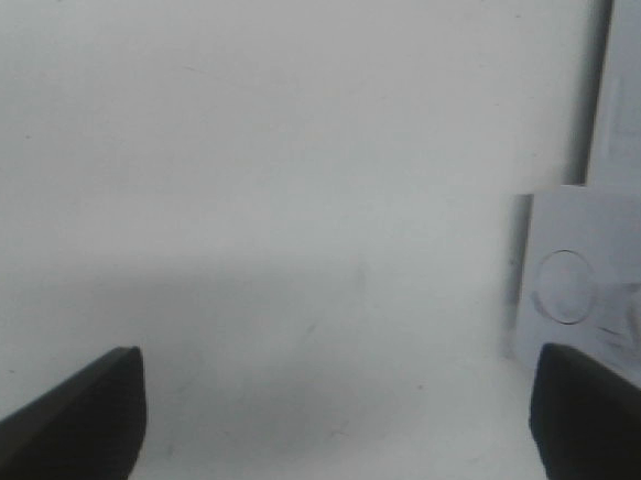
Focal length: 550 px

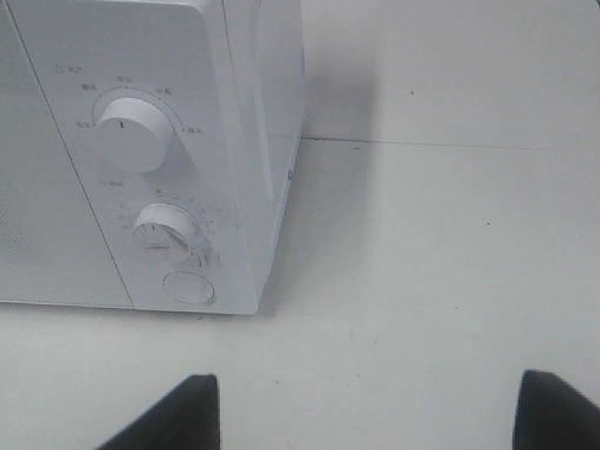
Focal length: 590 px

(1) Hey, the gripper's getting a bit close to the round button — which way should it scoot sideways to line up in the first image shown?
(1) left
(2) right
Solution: (2) right
